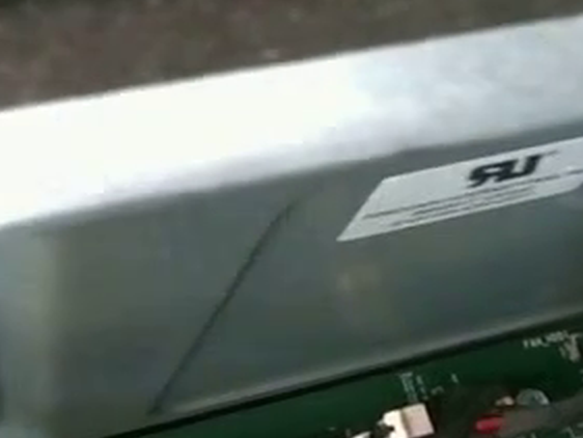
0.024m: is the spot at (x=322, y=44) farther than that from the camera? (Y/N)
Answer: Y
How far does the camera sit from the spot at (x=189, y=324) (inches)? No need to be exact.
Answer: Around 4in.
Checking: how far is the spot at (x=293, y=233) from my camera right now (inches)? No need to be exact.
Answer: Its depth is about 3in.
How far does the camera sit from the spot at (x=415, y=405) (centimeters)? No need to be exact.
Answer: Around 18cm.
